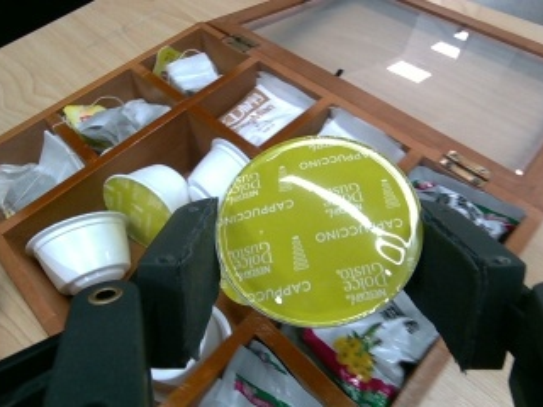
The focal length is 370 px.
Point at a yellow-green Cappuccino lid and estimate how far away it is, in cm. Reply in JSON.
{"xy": [319, 228], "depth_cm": 8.5}
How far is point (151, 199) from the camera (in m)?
0.198
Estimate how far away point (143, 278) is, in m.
0.069
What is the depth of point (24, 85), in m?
0.327
